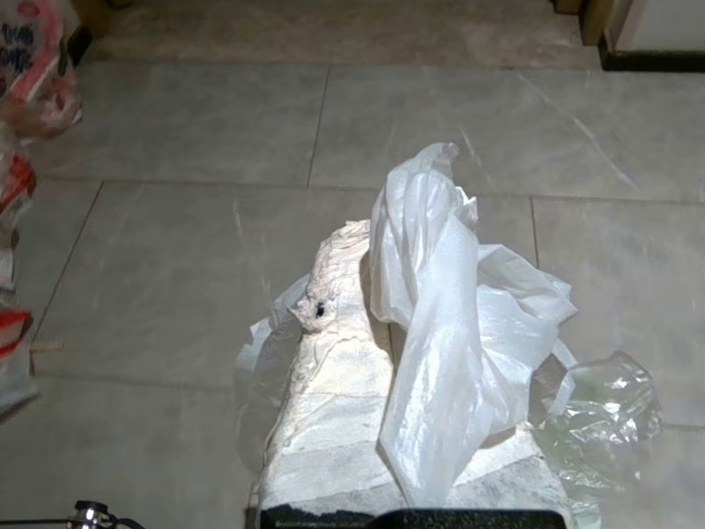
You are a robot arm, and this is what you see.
Question: Compute the depth of the spot at pixel column 108, row 128 in camera coordinates. In cm, please. No need to be exact. Reply in plain English.
Answer: The distance from the camera to the spot at pixel column 108, row 128 is 118 cm.

Question: Compute the depth of the spot at pixel column 49, row 291 in camera coordinates. In cm, please. No need to be exact. Reply in plain English.
Answer: The distance from the camera to the spot at pixel column 49, row 291 is 95 cm.

Question: Compute the depth of the spot at pixel column 582, row 220 in camera coordinates. In cm, please. No need to be exact. Reply in plain English.
Answer: The distance from the camera to the spot at pixel column 582, row 220 is 99 cm.

Question: Compute the depth of the spot at pixel column 152, row 475 in camera coordinates. In cm, please. No need to be exact. Reply in plain English.
Answer: The distance from the camera to the spot at pixel column 152, row 475 is 77 cm.

